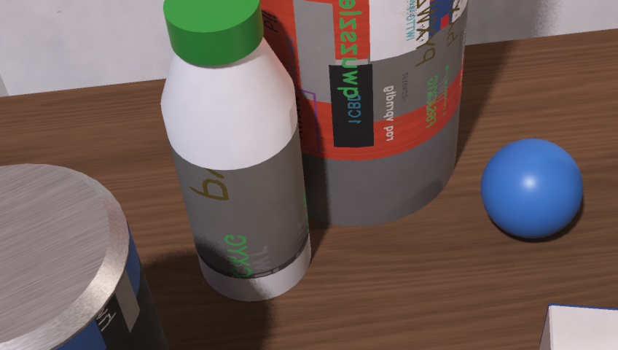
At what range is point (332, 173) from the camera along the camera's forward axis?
1.180ft

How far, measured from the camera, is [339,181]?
362 millimetres

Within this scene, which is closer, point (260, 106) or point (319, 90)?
point (260, 106)

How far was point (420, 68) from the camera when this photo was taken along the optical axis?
1.073 ft

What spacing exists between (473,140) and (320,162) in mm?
89

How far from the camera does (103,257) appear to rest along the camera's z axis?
223 millimetres

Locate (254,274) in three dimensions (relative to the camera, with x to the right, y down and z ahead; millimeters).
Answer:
(-21, 38, 346)

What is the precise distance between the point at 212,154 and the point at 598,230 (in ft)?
0.56

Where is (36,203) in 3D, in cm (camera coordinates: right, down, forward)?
(-7.1, 0.7, 23.6)

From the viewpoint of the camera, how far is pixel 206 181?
31.0 centimetres

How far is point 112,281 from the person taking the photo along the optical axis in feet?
0.73

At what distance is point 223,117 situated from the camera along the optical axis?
290mm

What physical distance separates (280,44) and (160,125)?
12.8 cm

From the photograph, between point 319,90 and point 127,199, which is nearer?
point 319,90

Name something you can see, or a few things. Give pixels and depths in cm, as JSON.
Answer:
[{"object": "ball", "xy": [531, 188], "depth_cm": 34.4}]

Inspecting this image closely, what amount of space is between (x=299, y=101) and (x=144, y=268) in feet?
0.32

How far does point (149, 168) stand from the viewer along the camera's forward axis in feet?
1.35

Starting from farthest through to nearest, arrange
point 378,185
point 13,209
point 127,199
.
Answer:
point 127,199 > point 378,185 > point 13,209
